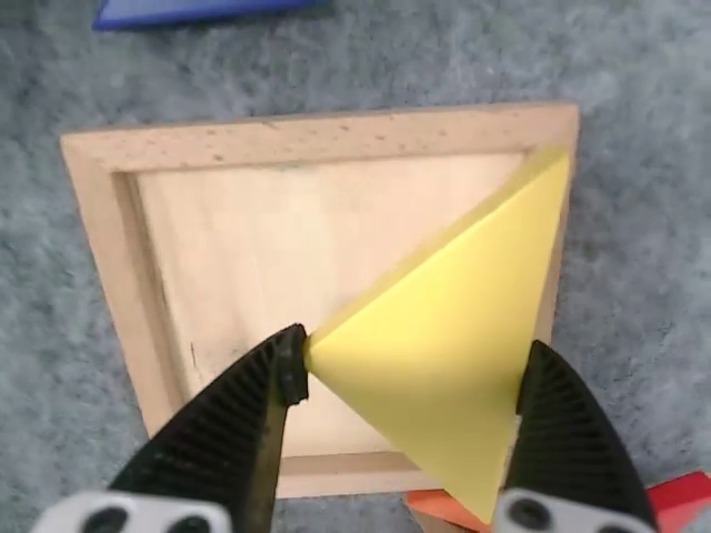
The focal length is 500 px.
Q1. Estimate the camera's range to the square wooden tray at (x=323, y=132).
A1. That's 0.128 m.

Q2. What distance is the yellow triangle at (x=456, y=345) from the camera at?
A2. The depth is 0.115 m.

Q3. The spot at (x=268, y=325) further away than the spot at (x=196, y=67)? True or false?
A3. True

